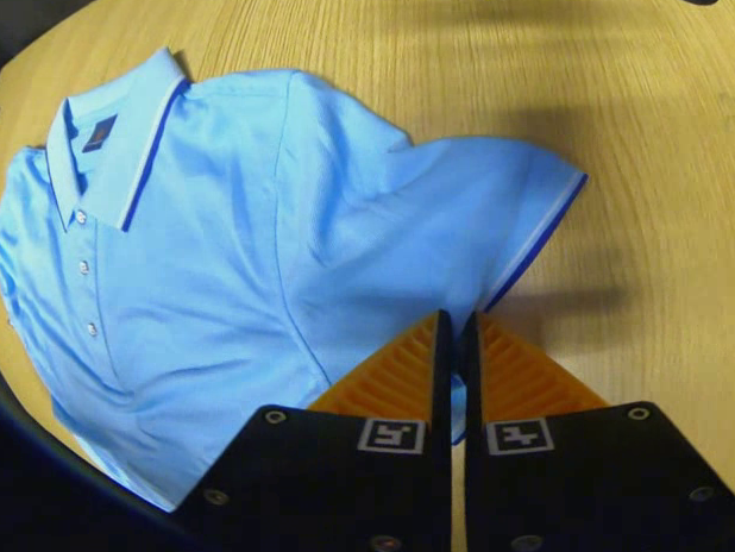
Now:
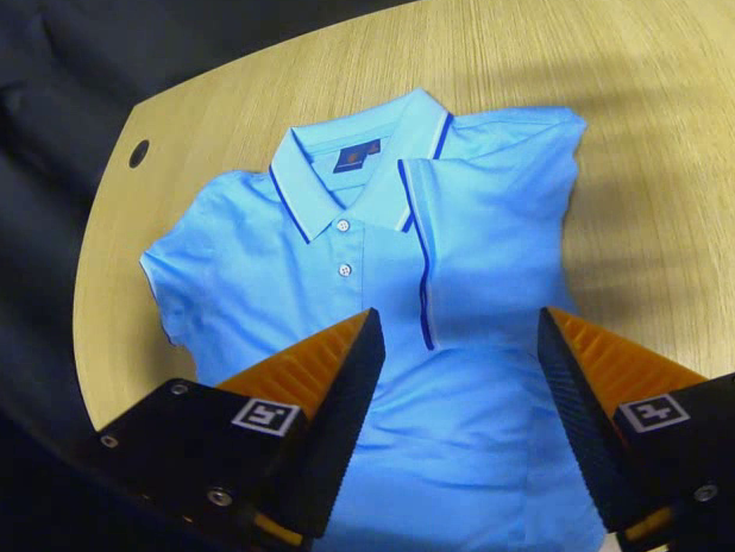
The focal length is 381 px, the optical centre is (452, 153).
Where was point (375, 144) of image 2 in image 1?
[115, 119]
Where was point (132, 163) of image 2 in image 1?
out of view
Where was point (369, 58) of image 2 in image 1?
[152, 10]
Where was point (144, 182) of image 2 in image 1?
out of view
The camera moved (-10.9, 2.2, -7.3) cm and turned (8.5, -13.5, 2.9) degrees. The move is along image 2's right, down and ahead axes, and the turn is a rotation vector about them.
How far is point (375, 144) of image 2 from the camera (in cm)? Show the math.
In image 1: (115, 119)
Lens distortion: too large to triangulate
Depth by eye ~ 29.9 cm
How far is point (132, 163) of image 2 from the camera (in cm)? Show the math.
In image 1: out of view, so can't triangulate
Depth by eye ~ 40.8 cm
